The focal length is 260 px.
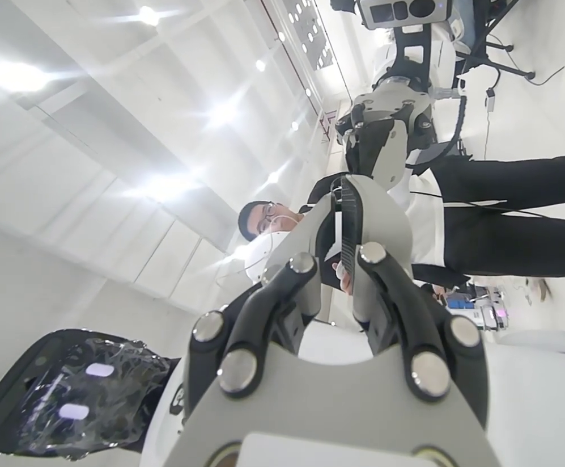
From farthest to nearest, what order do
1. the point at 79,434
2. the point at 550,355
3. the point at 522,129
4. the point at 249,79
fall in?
1. the point at 249,79
2. the point at 522,129
3. the point at 79,434
4. the point at 550,355

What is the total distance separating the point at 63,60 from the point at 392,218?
16.782 feet

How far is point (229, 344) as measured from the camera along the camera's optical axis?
74 mm

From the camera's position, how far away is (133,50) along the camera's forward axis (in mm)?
3954

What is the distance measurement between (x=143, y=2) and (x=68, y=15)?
1.001 metres

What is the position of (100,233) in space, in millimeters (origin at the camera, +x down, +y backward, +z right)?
(-77, -4165, -2421)

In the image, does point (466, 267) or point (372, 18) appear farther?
point (466, 267)

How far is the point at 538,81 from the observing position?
135.5cm

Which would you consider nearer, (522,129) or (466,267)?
(466,267)

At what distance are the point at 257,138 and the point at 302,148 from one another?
1359mm

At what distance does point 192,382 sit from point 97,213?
4745 millimetres

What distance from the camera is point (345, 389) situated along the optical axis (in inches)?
2.42

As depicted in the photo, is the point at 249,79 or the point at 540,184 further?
the point at 249,79

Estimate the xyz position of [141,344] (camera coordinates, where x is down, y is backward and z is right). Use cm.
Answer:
(19.7, -58.8, -25.2)

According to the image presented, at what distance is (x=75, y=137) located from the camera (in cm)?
390.5

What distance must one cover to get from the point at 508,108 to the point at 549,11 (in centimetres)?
106.5

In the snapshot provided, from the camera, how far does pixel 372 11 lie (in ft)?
0.528

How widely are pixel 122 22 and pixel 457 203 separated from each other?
536.1 cm

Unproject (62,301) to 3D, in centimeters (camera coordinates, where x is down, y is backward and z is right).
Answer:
(75.9, -399.3, -263.6)

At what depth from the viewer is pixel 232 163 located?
201.57 inches

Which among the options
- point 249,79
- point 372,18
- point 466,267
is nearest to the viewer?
point 372,18

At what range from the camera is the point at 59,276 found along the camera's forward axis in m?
3.971

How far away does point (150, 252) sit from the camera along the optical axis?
4561 millimetres
